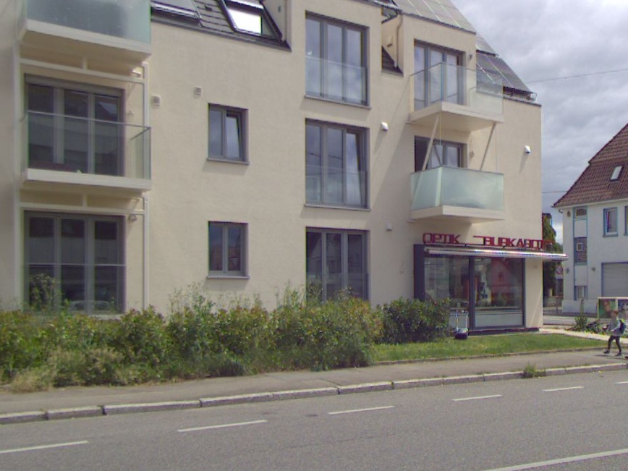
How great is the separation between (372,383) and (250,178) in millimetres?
7929

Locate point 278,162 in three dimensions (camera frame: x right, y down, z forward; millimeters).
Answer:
(-866, -1790, 18696)

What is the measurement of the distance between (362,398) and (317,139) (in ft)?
34.8

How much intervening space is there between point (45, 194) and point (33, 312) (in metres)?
3.13

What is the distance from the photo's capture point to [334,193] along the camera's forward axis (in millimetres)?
19909

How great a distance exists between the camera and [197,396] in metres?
10.3

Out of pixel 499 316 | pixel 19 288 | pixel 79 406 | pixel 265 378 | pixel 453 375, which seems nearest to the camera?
pixel 79 406

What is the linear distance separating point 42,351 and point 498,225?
49.0 ft

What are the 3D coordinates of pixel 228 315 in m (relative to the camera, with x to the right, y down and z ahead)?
(-1.53, 1.42, 13.23)

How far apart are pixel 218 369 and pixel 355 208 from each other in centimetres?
828

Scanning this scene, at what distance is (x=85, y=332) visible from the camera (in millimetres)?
11898

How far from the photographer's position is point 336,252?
19.7 m

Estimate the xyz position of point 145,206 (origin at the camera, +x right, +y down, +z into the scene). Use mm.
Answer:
(-3789, -613, 16964)

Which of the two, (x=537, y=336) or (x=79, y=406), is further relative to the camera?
(x=537, y=336)

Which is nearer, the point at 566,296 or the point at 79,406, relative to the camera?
the point at 79,406

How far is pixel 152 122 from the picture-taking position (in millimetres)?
17190

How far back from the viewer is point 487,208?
66.2ft

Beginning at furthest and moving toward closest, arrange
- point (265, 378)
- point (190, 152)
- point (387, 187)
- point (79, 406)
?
point (387, 187) → point (190, 152) → point (265, 378) → point (79, 406)

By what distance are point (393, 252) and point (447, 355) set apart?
5.73m

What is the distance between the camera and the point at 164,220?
1717 cm

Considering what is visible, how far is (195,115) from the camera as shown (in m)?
17.7

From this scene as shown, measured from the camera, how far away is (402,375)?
39.7 feet

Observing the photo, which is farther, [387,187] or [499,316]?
[499,316]
